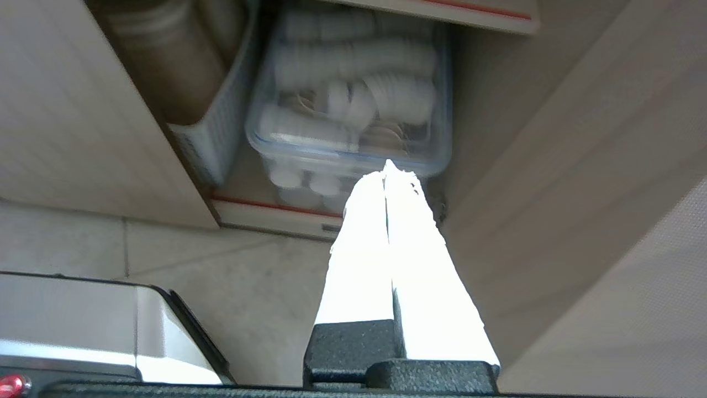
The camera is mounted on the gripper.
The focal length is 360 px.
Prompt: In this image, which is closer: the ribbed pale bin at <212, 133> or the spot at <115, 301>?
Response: the spot at <115, 301>

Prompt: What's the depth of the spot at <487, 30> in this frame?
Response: 496 mm

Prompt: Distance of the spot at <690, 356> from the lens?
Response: 186 mm

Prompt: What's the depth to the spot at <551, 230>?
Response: 306 mm

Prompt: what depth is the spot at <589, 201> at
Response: 263 mm

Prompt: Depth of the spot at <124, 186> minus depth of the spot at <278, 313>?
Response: -125 mm

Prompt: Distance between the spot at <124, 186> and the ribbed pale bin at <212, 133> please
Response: 161 mm

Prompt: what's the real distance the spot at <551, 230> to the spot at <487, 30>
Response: 327 mm

